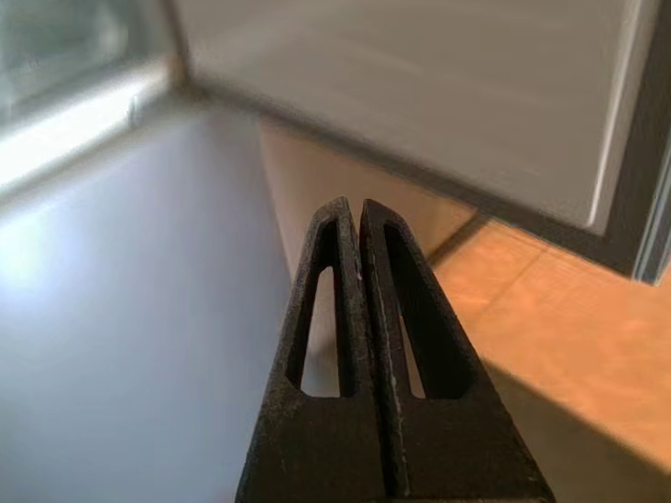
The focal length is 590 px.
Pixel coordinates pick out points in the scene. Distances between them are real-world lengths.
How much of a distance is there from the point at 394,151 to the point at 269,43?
0.532 feet

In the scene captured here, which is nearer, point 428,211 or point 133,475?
point 133,475

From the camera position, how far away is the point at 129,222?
29.08 inches

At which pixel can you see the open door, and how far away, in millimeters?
(432,53), 435 millimeters

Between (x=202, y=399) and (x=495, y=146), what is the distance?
0.704 m

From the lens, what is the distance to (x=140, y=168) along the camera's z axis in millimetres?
718

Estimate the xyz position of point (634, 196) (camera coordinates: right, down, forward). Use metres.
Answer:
(0.194, -0.036, 0.392)

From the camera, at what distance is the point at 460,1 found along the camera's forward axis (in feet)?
1.288

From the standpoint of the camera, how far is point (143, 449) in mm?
921

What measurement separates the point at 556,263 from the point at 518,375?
36.1 centimetres

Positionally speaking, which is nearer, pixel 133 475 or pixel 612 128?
pixel 612 128

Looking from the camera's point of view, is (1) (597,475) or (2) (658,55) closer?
(2) (658,55)

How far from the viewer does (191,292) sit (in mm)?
858

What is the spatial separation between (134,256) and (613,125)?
1.943 ft

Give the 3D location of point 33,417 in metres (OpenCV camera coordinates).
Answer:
(-0.392, 0.215, 0.750)

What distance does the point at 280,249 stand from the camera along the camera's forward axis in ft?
3.153

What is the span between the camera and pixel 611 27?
1.109 ft

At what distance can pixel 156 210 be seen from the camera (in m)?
0.759
